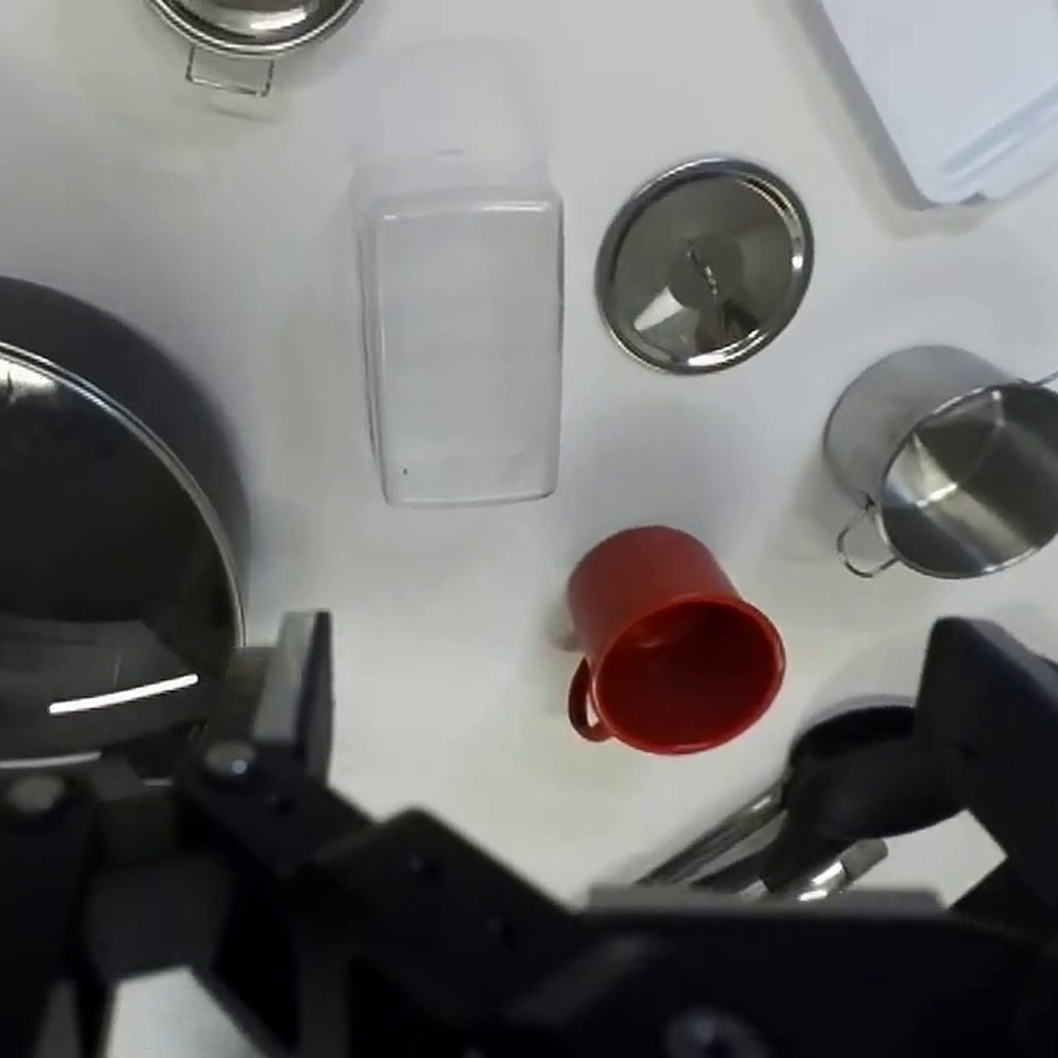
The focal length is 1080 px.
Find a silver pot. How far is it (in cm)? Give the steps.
Position in the image: (957, 443)
Edges: (967, 577), (971, 353)
Size in the image = √((971 − 967)² + (577 − 353)²) = 224 px
True size ≈ 10.5 cm
Distance from the camera = focal length × true size ÷ size in the image = 1080 × 10.5 ÷ 224 = 50.6 cm
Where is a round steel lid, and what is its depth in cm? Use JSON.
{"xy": [703, 269], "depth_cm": 49.6}
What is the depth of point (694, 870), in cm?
66.8
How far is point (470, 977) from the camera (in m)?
0.081
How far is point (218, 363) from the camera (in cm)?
50.6
